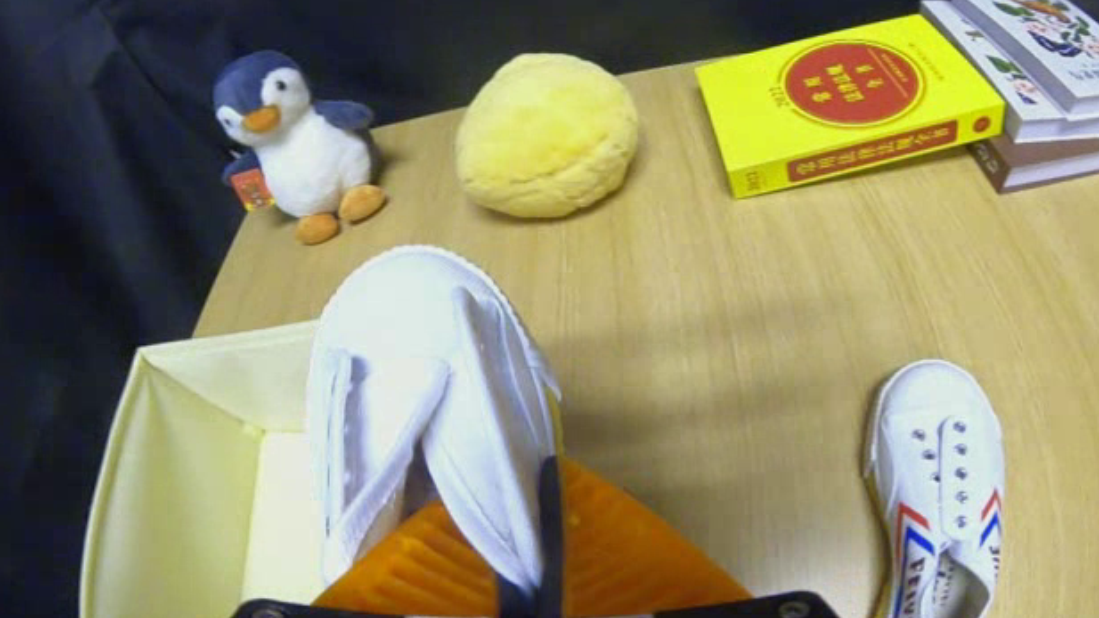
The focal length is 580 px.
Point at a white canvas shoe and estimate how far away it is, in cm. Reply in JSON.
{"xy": [430, 415], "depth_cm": 12.5}
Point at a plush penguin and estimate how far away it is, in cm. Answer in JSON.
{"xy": [296, 145], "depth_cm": 54.0}
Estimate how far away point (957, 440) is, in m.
0.245
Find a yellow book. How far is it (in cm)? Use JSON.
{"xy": [848, 100], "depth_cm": 44.7}
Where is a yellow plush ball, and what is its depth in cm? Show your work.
Position in the image: (547, 134)
Opposite edges: (456, 137), (640, 137)
Apparent span = 640 - 456 = 184 px
Actual span ~ 15.3 cm
Depth = focal length * actual span / apparent span = 580 * 15.3 / 184 = 48.2 cm
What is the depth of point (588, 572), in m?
0.087
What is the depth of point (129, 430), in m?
0.285
